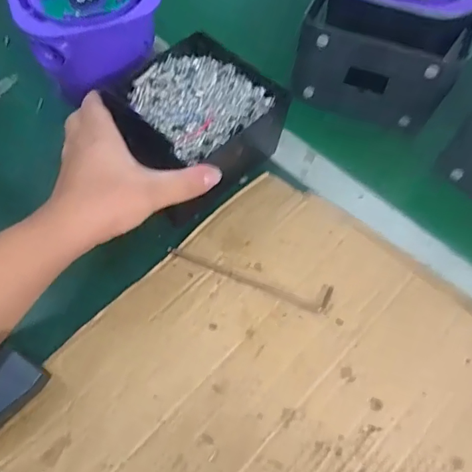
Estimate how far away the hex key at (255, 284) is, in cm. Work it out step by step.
Endpoints: (172, 255), (332, 294)
Actual size ≈ 14.1 cm
Size in the image = √((332 - 172)² + (294 - 255)²) = 165 px
Focal length ≈ 460 px
Distance = focal length · actual size / size in the image = 460 · 14.1 / 165 = 39.3 cm
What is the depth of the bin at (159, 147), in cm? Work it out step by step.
Endpoints: (139, 162), (269, 78)
Actual size ≈ 14.5 cm
Size in the image = √((269 - 139)² + (162 - 78)²) = 155 px
Distance = focal length · actual size / size in the image = 460 · 14.5 / 155 = 43.0 cm
